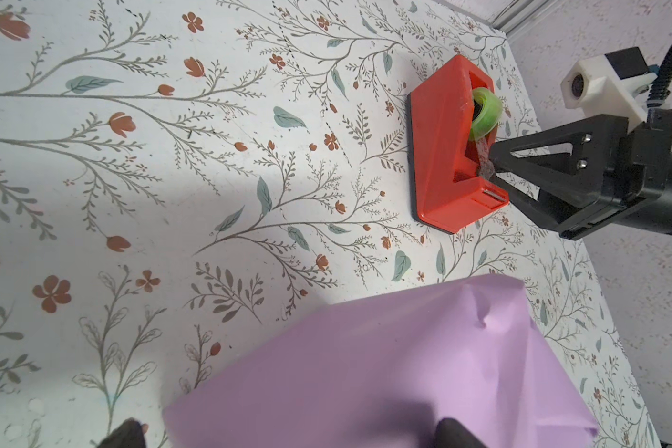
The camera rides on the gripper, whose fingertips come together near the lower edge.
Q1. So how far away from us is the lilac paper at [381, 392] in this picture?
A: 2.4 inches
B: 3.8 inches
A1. B: 3.8 inches

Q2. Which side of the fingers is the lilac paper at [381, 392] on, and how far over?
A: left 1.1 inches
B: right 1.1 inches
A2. B: right 1.1 inches

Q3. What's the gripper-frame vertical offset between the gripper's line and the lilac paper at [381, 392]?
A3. up 0.4 inches

